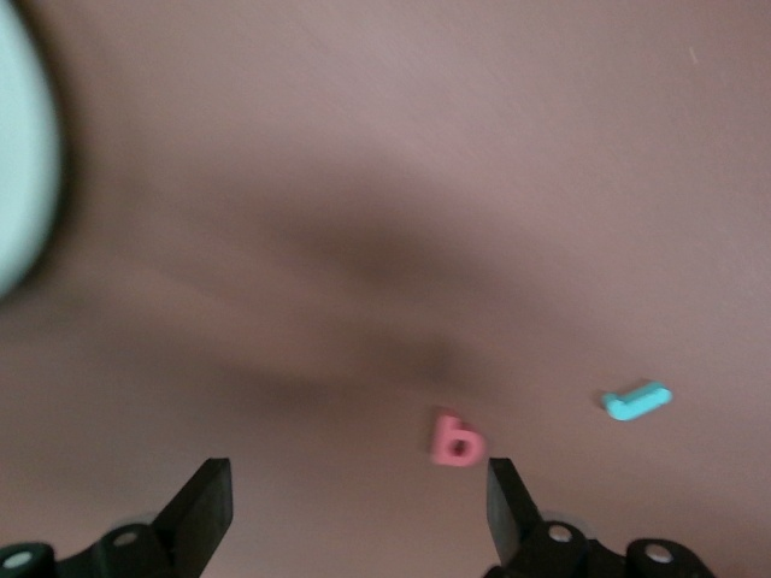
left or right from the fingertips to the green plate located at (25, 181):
left
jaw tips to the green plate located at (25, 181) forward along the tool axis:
48 millimeters
